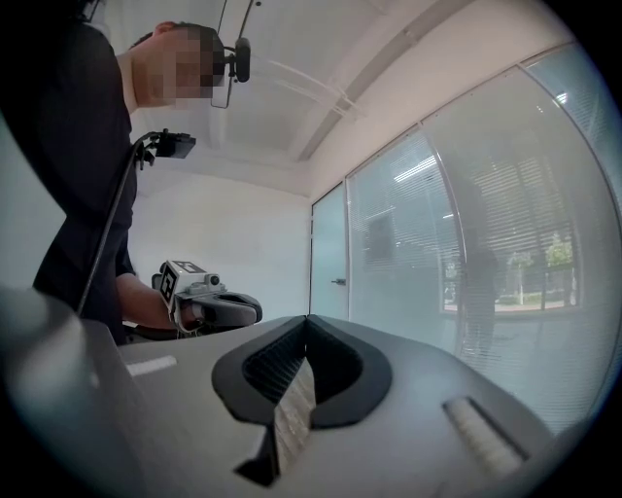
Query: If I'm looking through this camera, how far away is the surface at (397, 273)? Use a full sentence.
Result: The estimated depth of the surface at (397, 273) from the camera is 1.04 m.
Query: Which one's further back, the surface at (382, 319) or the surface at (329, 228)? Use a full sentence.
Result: Of the surface at (382, 319) and the surface at (329, 228), the one with the larger depth is the surface at (329, 228).
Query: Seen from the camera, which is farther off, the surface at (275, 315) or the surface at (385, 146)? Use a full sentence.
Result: Between the surface at (275, 315) and the surface at (385, 146), the greater distance from the camera belongs to the surface at (275, 315).
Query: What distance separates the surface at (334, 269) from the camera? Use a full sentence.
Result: The camera's distance to the surface at (334, 269) comes out to 1.74 m.
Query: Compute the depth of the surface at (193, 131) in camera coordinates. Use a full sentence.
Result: The picture puts the surface at (193, 131) at a depth of 1.74 m.
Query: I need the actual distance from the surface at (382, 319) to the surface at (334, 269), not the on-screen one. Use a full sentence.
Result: The surface at (382, 319) and the surface at (334, 269) are 0.80 m apart.
